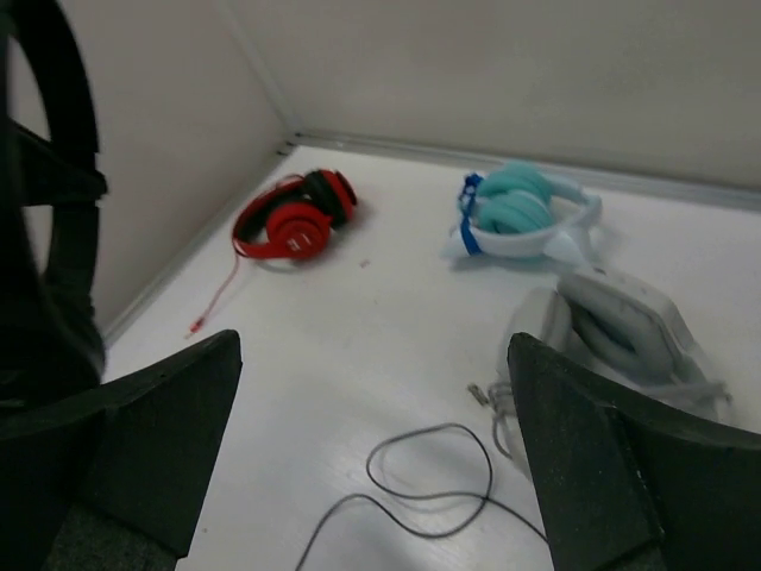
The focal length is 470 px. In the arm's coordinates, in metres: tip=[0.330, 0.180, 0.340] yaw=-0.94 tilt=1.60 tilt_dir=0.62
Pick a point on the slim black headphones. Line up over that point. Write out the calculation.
Slim black headphones: at (51, 344)
Where the gripper would land: (512, 557)
Gap right in the image ≈ -0.097 m
Gap up in the image ≈ -0.002 m
Image right, in the arm's axes = (cos(yaw), sin(yaw)) = (cos(-0.94), sin(-0.94)) = (0.590, -0.808)
Image up, in the arm's axes = (-sin(yaw), cos(yaw)) = (0.808, 0.590)
Move = gap right × image right + gap up × image up = -0.097 × (0.590, -0.808) + (-0.002) × (0.808, 0.590) = (-0.059, 0.077) m
New position = tip + move = (0.330, 0.180) + (-0.059, 0.077) = (0.271, 0.257) m
Distance to move = √((-0.059)² + 0.077²) = 0.097 m
Lined up before moving (within 0.02 m)? 0.097 ≥ 0.02, so no
